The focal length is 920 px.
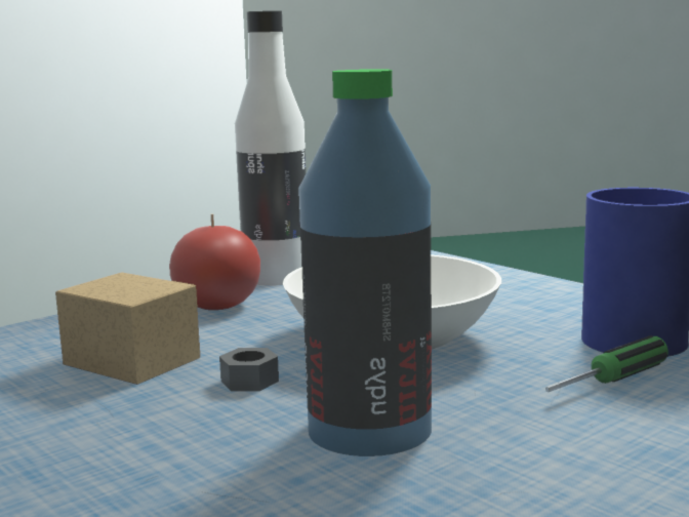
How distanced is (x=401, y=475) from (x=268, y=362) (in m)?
0.144

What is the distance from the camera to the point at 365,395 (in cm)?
46.6

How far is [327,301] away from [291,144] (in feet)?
1.130

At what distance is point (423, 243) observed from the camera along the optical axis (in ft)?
1.521

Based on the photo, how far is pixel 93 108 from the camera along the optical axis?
1008 millimetres

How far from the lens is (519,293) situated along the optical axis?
75.8 cm

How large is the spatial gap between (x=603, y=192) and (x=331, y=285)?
26.7 centimetres

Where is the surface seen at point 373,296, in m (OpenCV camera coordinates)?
(0.014, 0.019, 0.454)

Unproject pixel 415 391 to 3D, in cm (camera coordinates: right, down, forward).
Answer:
(3.7, 6.9, 47.6)

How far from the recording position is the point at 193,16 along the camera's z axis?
3.506 ft

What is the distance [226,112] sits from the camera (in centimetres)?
111.8

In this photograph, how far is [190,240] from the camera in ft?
2.339

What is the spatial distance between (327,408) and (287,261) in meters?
0.337

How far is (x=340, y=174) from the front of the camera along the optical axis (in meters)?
0.448

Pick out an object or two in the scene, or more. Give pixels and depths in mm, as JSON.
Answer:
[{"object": "bottle", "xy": [366, 278], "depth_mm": 451}, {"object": "box", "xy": [128, 326], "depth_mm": 574}, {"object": "nut", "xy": [249, 368], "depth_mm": 562}, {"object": "screwdriver", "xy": [621, 362], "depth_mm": 557}]
